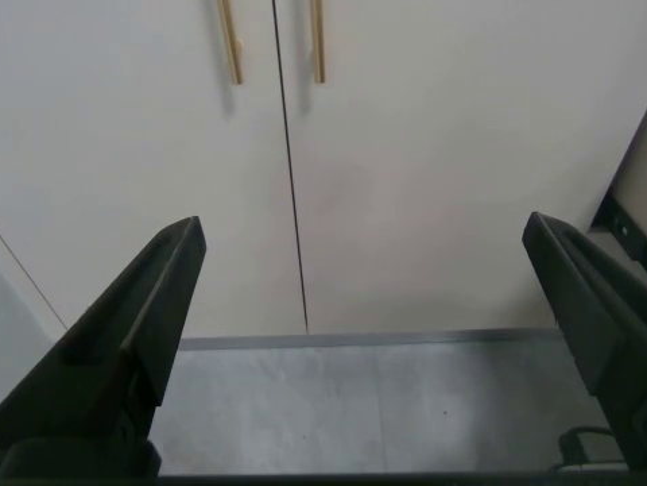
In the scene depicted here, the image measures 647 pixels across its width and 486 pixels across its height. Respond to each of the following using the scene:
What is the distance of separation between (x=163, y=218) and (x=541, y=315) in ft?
2.061

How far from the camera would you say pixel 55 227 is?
587mm

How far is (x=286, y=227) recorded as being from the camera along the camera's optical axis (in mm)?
600

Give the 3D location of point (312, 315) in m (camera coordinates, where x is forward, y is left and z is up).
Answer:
(0.735, 0.019, -0.121)

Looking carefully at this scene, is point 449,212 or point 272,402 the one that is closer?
point 449,212

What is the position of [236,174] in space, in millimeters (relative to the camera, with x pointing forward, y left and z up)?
(542, 107, 83)

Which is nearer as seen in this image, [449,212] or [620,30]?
[620,30]

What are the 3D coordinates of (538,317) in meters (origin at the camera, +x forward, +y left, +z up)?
(0.751, -0.375, -0.131)

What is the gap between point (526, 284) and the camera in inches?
27.11

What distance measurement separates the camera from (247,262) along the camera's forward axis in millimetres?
644

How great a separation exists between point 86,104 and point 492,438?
2.513ft

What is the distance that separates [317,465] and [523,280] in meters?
0.447

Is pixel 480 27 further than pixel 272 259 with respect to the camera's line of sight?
No

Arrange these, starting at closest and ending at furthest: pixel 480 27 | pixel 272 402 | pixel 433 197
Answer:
pixel 480 27
pixel 433 197
pixel 272 402

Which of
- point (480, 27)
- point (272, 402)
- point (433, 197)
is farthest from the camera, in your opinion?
point (272, 402)

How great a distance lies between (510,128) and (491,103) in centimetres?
4.3

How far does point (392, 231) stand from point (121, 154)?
0.355 m

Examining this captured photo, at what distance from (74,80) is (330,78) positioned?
0.868 feet

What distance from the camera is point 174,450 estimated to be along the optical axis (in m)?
0.731

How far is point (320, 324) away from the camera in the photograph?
29.62 inches

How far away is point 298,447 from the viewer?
2.406ft

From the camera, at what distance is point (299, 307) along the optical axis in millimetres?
720

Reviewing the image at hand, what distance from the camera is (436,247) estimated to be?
0.631 m
